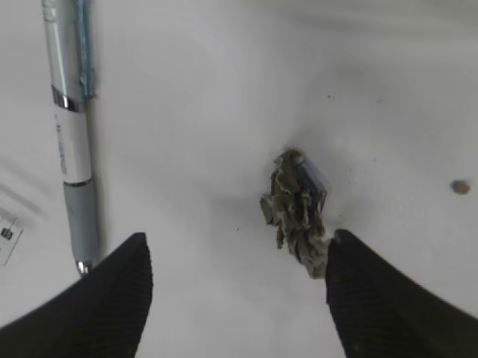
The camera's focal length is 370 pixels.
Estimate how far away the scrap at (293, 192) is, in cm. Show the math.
Physical span ≈ 4.4 cm
Endpoints: (291, 148), (297, 260)
Span in the image = √((297 - 291)² + (260 - 148)²) = 112 px
Depth = focal length · physical span / span in the image = 370 · 4.4 / 112 = 14.5 cm
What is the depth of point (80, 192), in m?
0.159
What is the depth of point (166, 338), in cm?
19.5
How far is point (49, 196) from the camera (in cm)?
17.2
